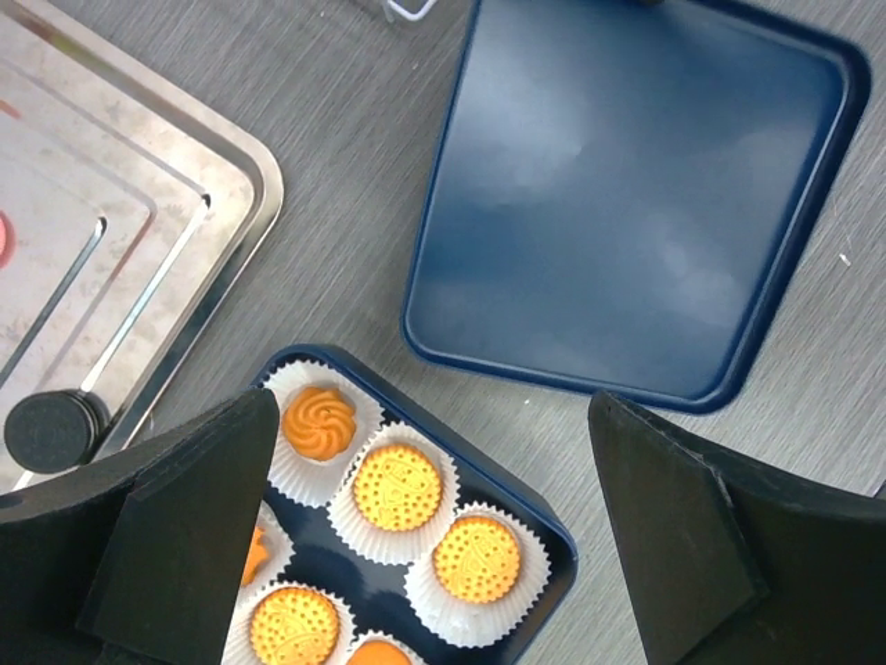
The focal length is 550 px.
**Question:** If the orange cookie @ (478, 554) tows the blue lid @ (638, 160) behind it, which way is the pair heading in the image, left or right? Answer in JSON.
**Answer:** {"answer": "left"}

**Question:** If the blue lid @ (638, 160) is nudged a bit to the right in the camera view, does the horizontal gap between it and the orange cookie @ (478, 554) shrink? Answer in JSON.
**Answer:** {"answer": "no"}

